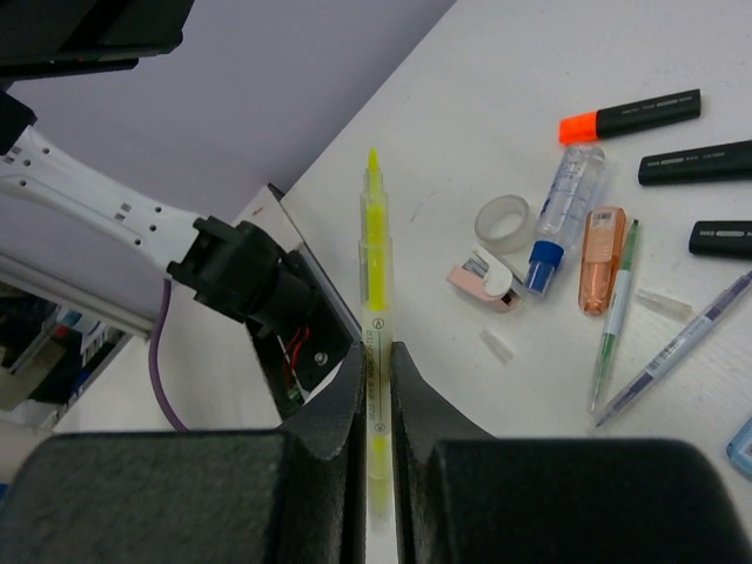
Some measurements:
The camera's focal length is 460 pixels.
more remote of the orange-capped highlighter and the green pen seen at [613, 315]: The orange-capped highlighter
the thin yellow highlighter pen seen at [375, 264] to the purple pen seen at [682, 347] straight line: 24 centimeters
the tape roll seen at [505, 221] / the orange-capped highlighter seen at [629, 114] distance: 13 centimeters
